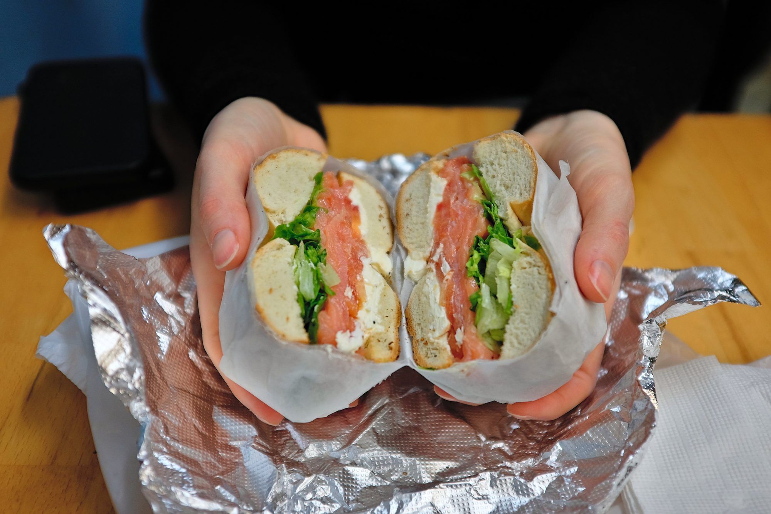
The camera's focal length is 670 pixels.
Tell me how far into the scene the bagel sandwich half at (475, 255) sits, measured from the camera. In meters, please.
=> 0.321 m.
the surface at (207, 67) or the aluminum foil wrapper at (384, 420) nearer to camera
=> The aluminum foil wrapper at (384, 420).
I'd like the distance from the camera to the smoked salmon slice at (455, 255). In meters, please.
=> 0.331 m.
